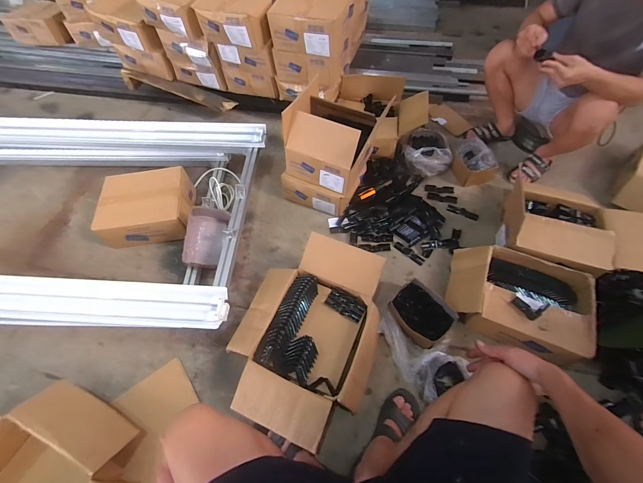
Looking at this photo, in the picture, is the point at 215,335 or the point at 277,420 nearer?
the point at 277,420

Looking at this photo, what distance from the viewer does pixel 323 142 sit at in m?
1.054

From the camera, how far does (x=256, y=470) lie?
549 millimetres

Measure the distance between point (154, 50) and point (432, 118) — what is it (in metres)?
1.466

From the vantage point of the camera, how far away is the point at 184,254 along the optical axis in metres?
1.054

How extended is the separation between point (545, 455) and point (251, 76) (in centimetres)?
181.3

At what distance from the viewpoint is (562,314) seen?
97.2 centimetres

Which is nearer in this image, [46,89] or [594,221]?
[594,221]

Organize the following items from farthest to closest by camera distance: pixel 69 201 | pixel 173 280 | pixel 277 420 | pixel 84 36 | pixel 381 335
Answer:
pixel 84 36, pixel 69 201, pixel 173 280, pixel 381 335, pixel 277 420

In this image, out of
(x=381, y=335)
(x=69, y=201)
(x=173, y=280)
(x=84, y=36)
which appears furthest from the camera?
(x=84, y=36)

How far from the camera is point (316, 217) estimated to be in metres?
1.274

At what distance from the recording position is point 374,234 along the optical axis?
48.03 inches

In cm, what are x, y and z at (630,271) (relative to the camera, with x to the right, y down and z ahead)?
(112.9, 10.8, 107.4)

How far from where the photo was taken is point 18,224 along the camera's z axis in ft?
4.100

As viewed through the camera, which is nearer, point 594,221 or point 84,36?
point 594,221

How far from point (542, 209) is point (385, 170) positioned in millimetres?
639

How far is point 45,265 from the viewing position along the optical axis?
1118 mm

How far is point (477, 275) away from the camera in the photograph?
1009mm

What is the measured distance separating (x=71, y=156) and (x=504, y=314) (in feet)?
6.411

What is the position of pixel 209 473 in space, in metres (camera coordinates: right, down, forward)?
(-0.193, 0.400, 0.508)

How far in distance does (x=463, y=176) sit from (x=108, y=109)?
6.204 feet

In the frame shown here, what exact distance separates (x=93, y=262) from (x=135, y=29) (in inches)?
41.79

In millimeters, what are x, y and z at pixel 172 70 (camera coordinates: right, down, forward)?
(-754, -862, 1486)
